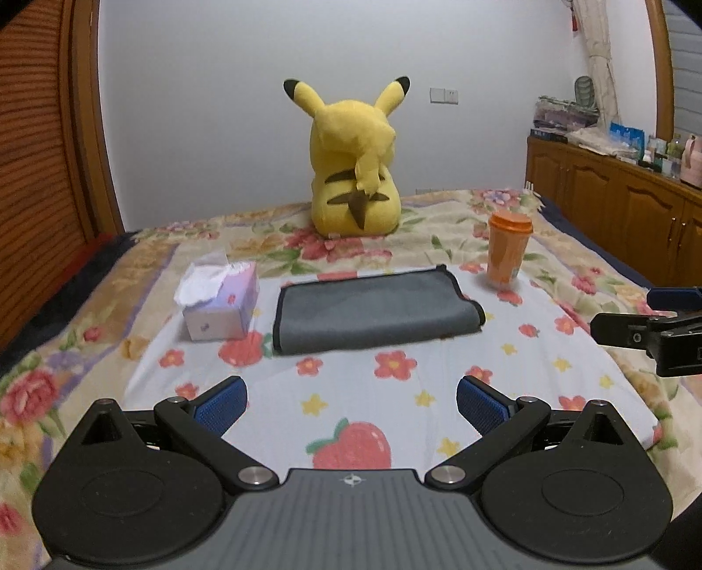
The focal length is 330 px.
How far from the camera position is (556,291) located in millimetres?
566

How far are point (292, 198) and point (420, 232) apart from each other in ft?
3.672

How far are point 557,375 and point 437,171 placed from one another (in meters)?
1.654

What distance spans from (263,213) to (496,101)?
154.2 cm

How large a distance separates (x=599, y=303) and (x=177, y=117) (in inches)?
77.51

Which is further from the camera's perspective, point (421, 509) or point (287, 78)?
point (287, 78)

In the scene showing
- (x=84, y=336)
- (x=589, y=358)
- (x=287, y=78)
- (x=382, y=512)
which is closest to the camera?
(x=382, y=512)

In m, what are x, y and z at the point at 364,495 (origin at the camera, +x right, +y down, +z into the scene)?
(0.002, 0.036, 0.054)

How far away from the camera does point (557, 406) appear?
0.321 metres

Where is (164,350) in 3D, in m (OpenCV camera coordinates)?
(-0.286, 0.070, 0.429)

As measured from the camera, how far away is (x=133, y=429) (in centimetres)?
6.9

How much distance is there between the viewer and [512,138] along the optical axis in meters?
1.662

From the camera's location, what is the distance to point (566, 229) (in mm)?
880

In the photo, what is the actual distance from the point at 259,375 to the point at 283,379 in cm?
3.3

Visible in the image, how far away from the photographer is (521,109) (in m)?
1.555

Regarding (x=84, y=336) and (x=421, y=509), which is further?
(x=84, y=336)

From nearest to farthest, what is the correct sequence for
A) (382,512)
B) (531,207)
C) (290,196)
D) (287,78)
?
(382,512)
(531,207)
(287,78)
(290,196)

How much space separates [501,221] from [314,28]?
1.554 meters

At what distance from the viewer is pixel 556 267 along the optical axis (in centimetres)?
65.9

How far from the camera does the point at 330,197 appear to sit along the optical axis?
771mm

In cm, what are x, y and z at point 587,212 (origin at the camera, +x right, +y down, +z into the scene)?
(118.9, -46.8, 131.4)

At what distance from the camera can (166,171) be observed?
1515 mm

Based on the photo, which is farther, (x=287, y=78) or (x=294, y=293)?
(x=287, y=78)
